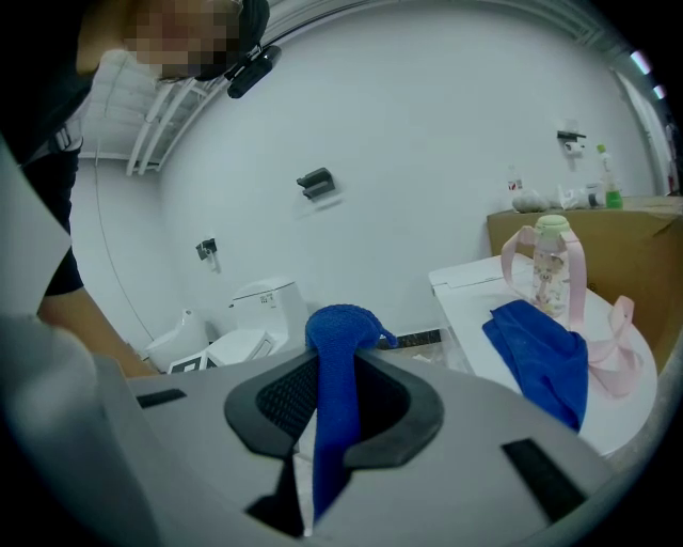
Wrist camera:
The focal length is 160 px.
> Tell me how far into the scene the point at (294, 191) sits, measured from the camera.
About 35.7in.
> Please report the distance between the lens and the point at (483, 296).
I'd say 13.3in.
> the camera and the point at (307, 288) more than 30in apart? (yes/no)
Yes
